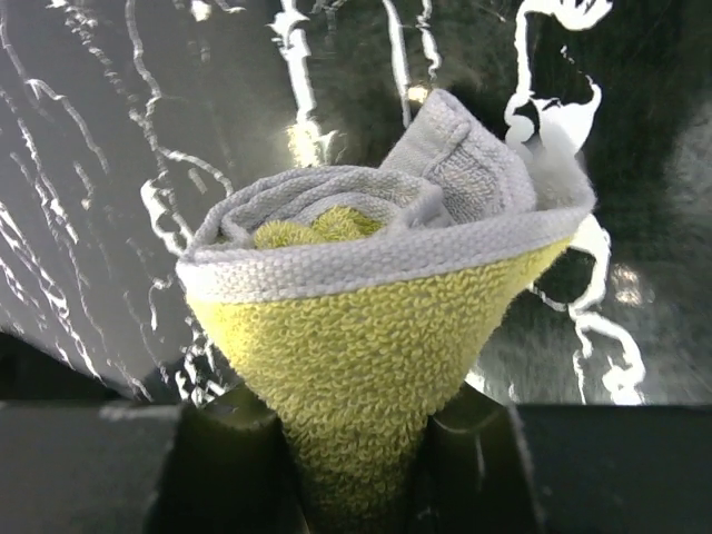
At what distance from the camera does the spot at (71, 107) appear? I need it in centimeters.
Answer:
20.1
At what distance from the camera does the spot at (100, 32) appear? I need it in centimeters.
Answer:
17.2
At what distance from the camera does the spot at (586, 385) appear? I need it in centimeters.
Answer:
14.5
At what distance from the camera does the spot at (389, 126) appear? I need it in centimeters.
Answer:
13.5
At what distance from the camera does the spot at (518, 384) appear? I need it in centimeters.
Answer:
15.7
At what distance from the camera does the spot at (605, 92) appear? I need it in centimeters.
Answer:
10.6
